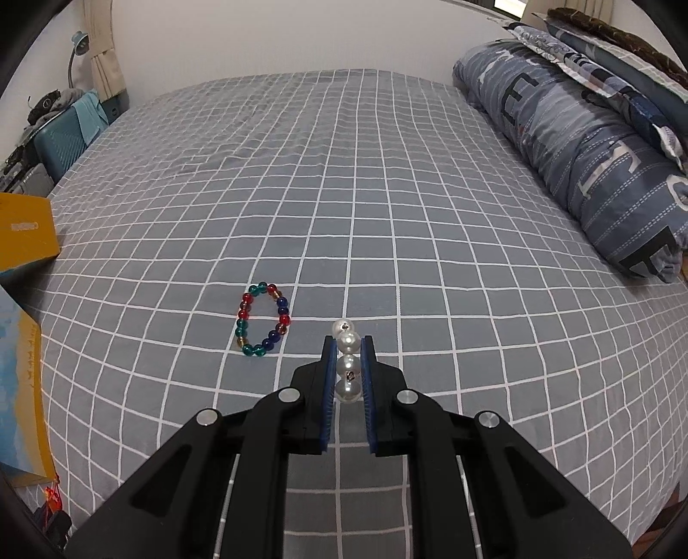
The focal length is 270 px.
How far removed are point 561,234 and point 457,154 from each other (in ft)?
0.899

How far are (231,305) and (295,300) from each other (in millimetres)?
63

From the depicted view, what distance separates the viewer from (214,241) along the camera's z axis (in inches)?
11.53

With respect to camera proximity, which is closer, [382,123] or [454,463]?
[454,463]

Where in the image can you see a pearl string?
(347, 365)

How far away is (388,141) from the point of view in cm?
49.9

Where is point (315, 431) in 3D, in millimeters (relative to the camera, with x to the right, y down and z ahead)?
(-10, 43, 67)

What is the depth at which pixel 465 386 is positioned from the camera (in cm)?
19.7

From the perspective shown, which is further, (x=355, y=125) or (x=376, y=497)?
(x=355, y=125)

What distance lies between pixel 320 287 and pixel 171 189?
1.155 ft

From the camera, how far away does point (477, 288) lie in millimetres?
265

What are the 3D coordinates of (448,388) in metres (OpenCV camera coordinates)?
(0.080, 0.089, 0.196)

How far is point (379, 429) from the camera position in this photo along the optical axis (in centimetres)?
6.8

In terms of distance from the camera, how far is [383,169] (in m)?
0.427

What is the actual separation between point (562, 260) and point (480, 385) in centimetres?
25.9

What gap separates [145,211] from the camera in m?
0.331

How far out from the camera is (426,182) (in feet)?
1.334
